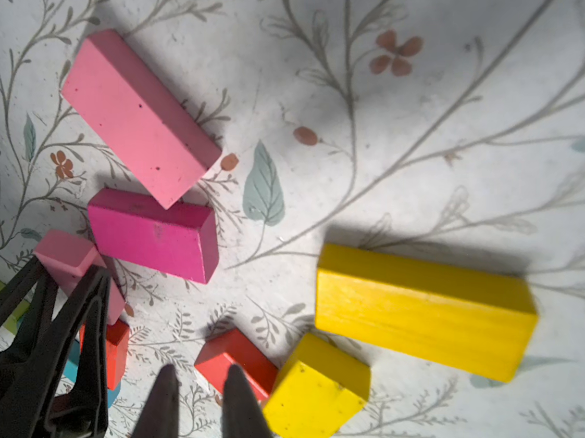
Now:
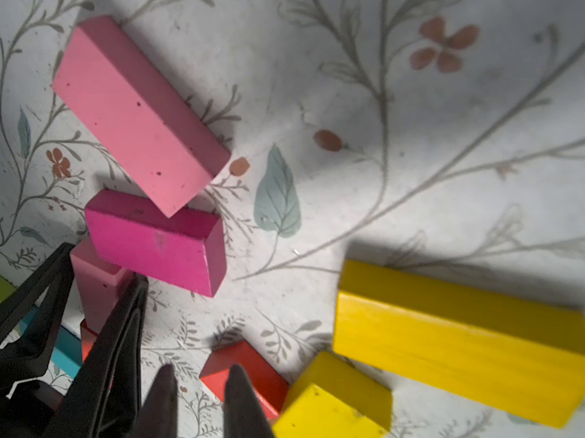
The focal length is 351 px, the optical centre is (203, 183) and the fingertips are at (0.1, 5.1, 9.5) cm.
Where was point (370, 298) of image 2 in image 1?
[345, 275]
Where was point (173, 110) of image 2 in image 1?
[171, 111]
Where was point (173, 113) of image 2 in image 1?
[171, 113]
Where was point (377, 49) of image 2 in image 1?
[343, 57]
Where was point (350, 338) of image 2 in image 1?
[329, 313]
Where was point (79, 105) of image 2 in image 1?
[86, 108]
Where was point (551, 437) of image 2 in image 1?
[507, 398]
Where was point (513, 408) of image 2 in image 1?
[469, 366]
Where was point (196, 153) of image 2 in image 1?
[191, 149]
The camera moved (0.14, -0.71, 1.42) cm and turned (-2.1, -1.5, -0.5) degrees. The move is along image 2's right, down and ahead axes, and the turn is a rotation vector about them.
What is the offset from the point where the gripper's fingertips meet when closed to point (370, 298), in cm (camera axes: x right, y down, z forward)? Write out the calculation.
Same point in image 1: (345, 275)
Lens distortion: small
Without the rotation = (345, 275) rotated by (2.1, 1.5, 0.5) degrees = (354, 264)
Disparity in y = 264 - 298 = -34 px
Pixels from centre = 264 - 183 = 81 px
Depth = (focal length × move down - pixels from centre × move ahead) / disparity = (351 × (-0.71) - 81 × 1.42) / (-34) = (-249.21 - 115.02) / (-34) = -364.23 / (-34) = 10.7 cm
Right of the camera ≈ 5.1 cm
Down from the camera ≈ 3.3 cm
Offset = (right, down, depth) - fingertips = (5.1, 3.3, 10.7) - (0.1, 5.1, 9.5) = (5.0, -1.8, 1.2) cm
Would closing now pinch that exact spot? no
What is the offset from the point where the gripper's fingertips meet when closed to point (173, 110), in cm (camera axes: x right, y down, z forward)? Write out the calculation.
Same point in image 1: (171, 111)
Lens distortion: small, but non-square pixels can throw off triangulation
Depth ≈ 11.3 cm
Right of the camera ≈ -1.0 cm
Down from the camera ≈ -2.2 cm
Offset = (right, down, depth) - fingertips = (-1.0, -2.2, 11.3) - (0.1, 5.1, 9.5) = (-1.1, -7.3, 1.8) cm
Would closing now pinch that exact spot? no
